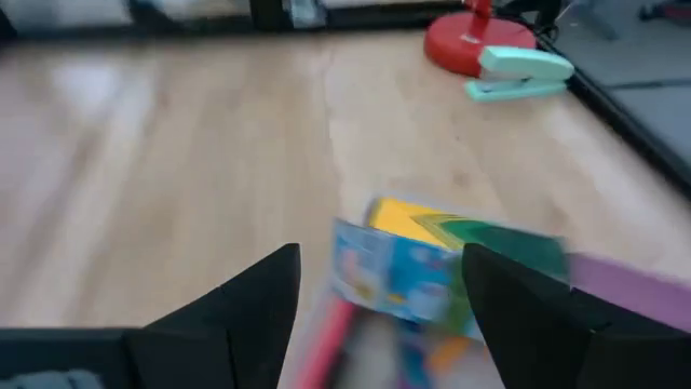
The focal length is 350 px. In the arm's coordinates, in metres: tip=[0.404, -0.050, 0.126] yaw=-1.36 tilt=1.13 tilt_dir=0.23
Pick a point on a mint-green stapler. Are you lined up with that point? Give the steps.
Mint-green stapler: at (524, 71)
Spot straight below the gripper: (370, 388)
Offset right in the picture ≈ 0.184 m
Offset up in the picture ≈ 0.310 m
Picture right, in the arm's axes = (cos(yaw), sin(yaw)) = (cos(-1.36), sin(-1.36)) = (0.209, -0.978)
Picture up, in the arm's axes = (-sin(yaw), cos(yaw)) = (0.978, 0.209)
Move = offset right * picture right + offset up * picture up = 0.184 * (0.209, -0.978) + 0.310 * (0.978, 0.209) = (0.342, -0.115) m
New position = tip + move = (0.404, -0.050) + (0.342, -0.115) = (0.746, -0.165) m
Length of the move = sqrt(0.342^2 + (-0.115)^2) = 0.361 m
Lined up (within 0.02 m)? 0.361 >= 0.02, so no
